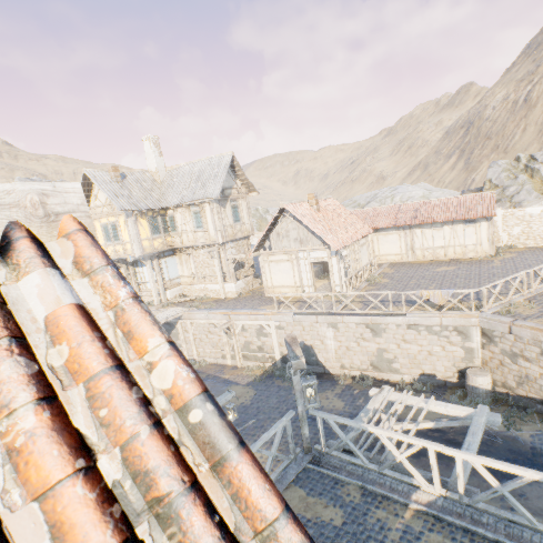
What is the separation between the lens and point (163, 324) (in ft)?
81.6

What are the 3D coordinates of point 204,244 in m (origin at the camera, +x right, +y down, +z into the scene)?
(-4.60, -1.90, 25.62)

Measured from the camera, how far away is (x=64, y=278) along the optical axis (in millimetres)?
1335

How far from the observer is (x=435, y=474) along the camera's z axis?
6.40 metres

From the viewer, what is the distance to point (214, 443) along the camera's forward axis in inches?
43.5

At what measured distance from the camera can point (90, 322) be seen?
1.23 meters

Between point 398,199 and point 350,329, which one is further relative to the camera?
point 398,199

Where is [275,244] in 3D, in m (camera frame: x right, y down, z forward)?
(0.37, -1.73, 22.85)

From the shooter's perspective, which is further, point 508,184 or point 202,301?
point 508,184

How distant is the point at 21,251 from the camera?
4.30 ft

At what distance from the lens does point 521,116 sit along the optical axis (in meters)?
55.8

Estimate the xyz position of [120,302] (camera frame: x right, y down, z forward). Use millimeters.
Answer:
(-534, 110, 1326)

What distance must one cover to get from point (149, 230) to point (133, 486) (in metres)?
25.9

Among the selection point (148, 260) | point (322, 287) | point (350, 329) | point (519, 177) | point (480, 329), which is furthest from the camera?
point (519, 177)

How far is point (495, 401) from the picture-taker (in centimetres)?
1386

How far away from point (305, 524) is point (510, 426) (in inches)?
391

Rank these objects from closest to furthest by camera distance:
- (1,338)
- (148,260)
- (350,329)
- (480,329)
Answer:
(1,338) < (480,329) < (350,329) < (148,260)

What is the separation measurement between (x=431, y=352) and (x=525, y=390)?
3826 millimetres

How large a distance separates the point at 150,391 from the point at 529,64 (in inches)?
3810

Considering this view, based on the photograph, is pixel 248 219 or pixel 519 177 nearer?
pixel 248 219

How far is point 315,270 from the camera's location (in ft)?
87.1

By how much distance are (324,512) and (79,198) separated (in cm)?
744

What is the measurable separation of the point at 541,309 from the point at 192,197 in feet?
68.5
